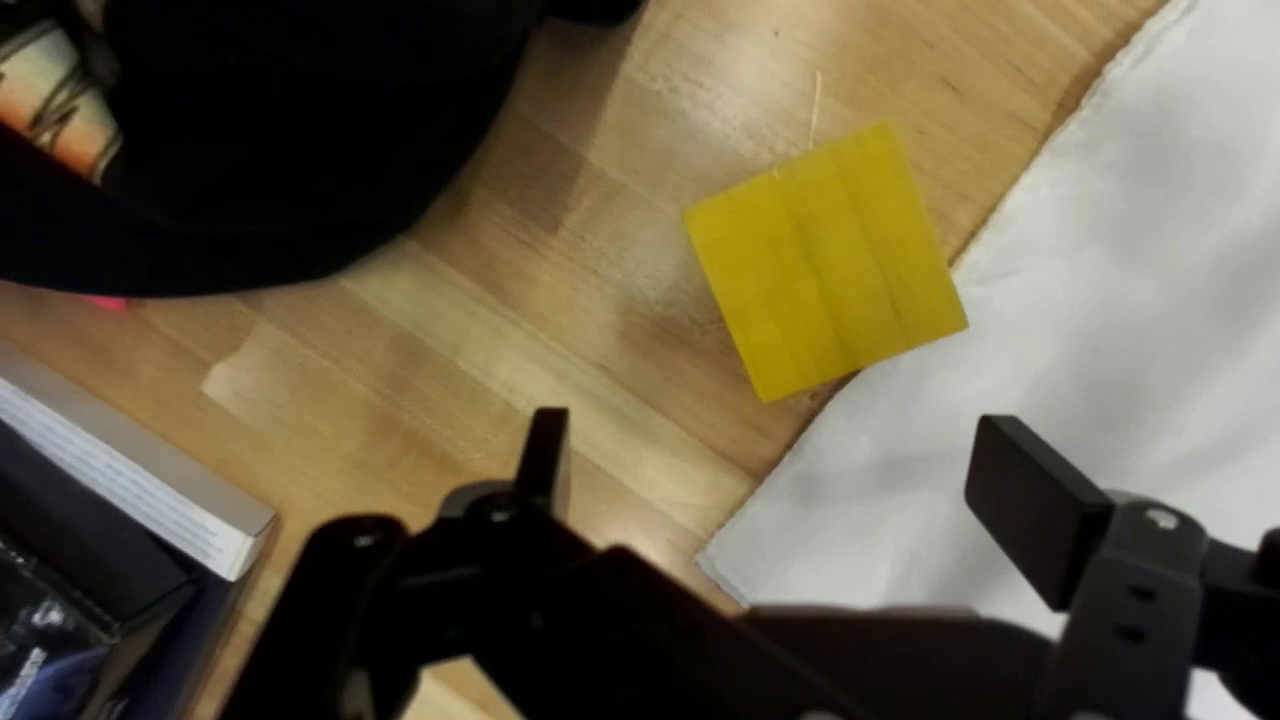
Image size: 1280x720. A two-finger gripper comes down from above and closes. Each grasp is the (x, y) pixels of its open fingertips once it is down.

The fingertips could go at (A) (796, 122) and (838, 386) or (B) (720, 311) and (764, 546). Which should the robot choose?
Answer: A

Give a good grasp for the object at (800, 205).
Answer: [[689, 310], [953, 202]]

